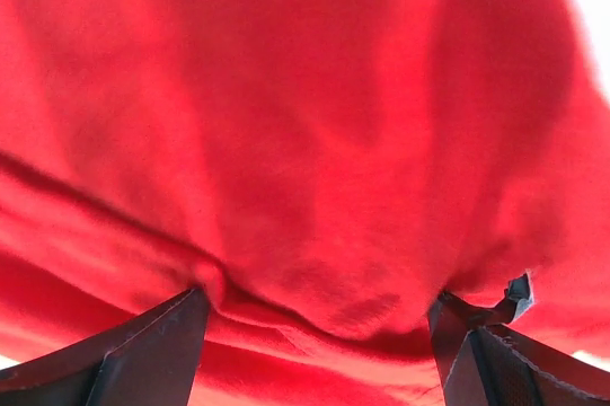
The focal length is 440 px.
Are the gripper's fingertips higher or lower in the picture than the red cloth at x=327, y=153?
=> Lower
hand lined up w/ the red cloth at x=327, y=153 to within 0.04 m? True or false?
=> False
